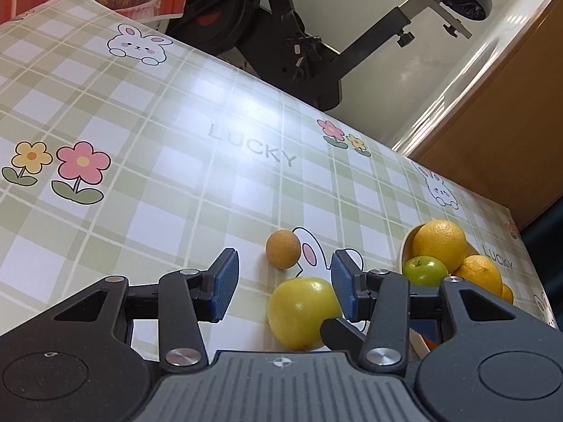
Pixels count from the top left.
1. Determine the physical width of the small brown round fruit at 283,245. In mm, please. Roughly is fine.
25 mm
2. Work out how far the large yellow-green fruit at 301,303 is from the green apple at 425,270. In mm, please. Roughly is fine.
132 mm
3. Camera distance of the small brown round fruit at 283,245? In mm, please. Roughly is fine.
230 mm
4. How far from the camera would you say the green apple is? In mm, please. Roughly is fine.
258 mm
